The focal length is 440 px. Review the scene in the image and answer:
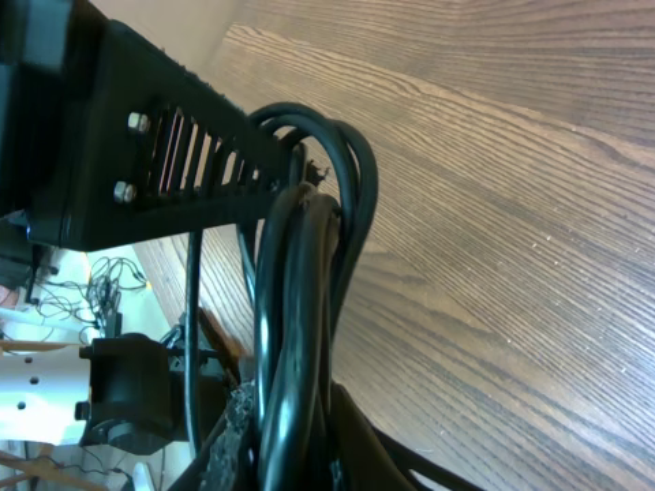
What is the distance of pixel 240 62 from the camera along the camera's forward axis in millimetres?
731

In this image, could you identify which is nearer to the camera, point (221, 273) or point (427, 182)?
point (427, 182)

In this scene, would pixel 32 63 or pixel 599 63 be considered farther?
pixel 599 63

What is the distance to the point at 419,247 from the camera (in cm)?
39.4

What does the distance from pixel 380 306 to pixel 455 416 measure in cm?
11.1

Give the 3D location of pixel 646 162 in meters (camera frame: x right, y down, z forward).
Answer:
(0.214, -0.056, 0.305)

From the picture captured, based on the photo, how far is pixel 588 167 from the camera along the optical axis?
327mm

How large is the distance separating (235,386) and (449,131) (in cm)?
32.5

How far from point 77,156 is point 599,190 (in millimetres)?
328

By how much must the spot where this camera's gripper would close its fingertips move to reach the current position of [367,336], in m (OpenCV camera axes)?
(0.040, 0.046, 0.301)

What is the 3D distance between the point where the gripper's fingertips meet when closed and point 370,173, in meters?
0.06

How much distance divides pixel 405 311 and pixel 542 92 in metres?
0.21

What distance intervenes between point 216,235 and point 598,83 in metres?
0.46

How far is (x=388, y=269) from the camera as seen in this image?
40.7cm

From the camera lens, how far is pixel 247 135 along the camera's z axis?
0.14 m

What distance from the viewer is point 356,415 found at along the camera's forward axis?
7.8 centimetres

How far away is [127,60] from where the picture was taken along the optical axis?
0.386ft

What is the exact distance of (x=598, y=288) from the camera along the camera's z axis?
0.30 meters

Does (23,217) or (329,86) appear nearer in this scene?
(23,217)

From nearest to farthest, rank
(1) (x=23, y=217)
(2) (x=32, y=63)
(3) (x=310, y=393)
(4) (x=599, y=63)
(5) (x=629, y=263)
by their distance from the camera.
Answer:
1. (3) (x=310, y=393)
2. (2) (x=32, y=63)
3. (1) (x=23, y=217)
4. (5) (x=629, y=263)
5. (4) (x=599, y=63)

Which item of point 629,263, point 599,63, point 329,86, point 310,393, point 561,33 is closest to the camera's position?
point 310,393

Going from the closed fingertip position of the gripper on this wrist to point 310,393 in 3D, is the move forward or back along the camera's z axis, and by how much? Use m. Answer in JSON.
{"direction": "back", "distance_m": 0.027}

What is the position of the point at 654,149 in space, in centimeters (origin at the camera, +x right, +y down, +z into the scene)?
(21.9, -6.5, 30.5)

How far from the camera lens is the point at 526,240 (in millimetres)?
338

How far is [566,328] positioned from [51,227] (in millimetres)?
305

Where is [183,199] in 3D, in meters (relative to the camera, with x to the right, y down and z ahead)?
(-0.047, -0.015, 0.142)

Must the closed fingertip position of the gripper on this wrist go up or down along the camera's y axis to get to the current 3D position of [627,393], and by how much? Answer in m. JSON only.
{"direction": "down", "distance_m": 0.054}
